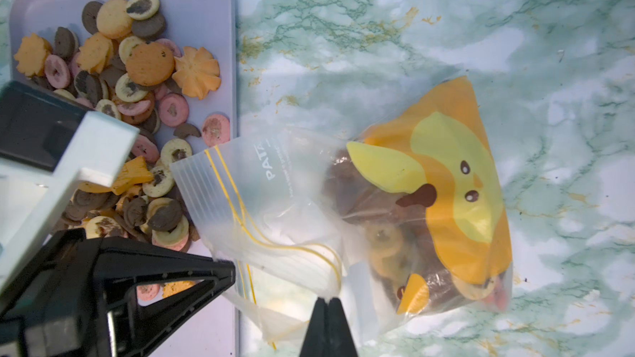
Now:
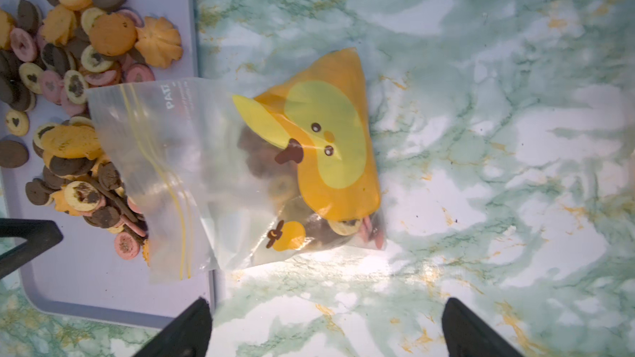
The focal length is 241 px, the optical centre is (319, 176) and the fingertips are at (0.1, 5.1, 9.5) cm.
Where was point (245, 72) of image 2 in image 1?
[287, 105]
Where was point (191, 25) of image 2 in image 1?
[233, 55]
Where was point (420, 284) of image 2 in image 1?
[480, 351]
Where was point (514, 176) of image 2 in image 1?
[597, 232]
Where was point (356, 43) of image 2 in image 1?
[412, 78]
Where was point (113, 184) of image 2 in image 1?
[138, 220]
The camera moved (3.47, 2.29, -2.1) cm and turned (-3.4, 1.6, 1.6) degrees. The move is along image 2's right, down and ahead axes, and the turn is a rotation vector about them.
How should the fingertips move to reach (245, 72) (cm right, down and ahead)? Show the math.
In image 1: (287, 105)
Lens distortion: small
With the camera's turn undone = (287, 105) rotated by (3.4, -1.6, -1.6) degrees = (277, 90)
Shift in x = 277 - 245 = 32 px
Pixels from centre = 277 - 319 = -42 px
Depth = (focal length × move right - pixels from centre × move ahead) / shift = (241 × 3.47 - (-42) × (-2.1)) / 32 = (836.27 - 88.2) / 32 = 748.07 / 32 = 23.4 cm
Right of the camera ≈ -7.3 cm
Down from the camera ≈ -9.5 cm
From the fingertips = (right, down, depth) - fingertips = (-7.3, -9.5, 23.4) - (0.1, 5.1, 9.5) = (-7.4, -14.6, 13.9) cm
Between the fingers? no
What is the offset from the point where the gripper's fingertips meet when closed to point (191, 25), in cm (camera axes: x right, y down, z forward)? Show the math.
In image 1: (233, 55)
Lens distortion: small
With the camera's turn undone = (233, 55) rotated by (3.4, -1.6, -1.6) degrees = (219, 38)
Shift in x = 219 - 191 = 28 px
Pixels from centre = 219 - 319 = -100 px
Depth = (focal length × move right - pixels from centre × move ahead) / shift = (241 × 3.47 - (-100) × (-2.1)) / 28 = (836.27 - 210) / 28 = 626.27 / 28 = 22.4 cm
Right of the camera ≈ -12.1 cm
Down from the camera ≈ -13.1 cm
From the fingertips = (right, down, depth) - fingertips = (-12.1, -13.1, 22.4) - (0.1, 5.1, 9.5) = (-12.2, -18.2, 12.9) cm
Between the fingers? no
